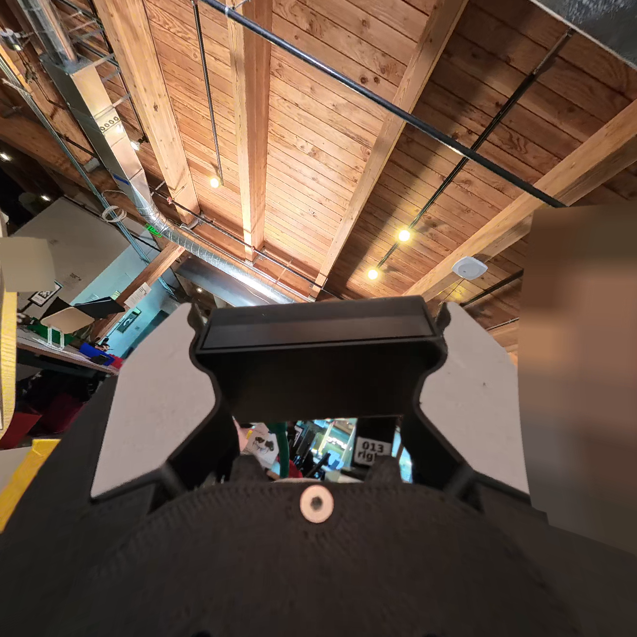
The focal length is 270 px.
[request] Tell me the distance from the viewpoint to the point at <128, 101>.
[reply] It's 3.3 m away.
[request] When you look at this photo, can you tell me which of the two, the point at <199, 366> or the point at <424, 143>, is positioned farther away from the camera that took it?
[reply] The point at <424, 143> is further.
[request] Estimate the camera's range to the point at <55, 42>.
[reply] The point at <55, 42> sits about 2.2 m away.
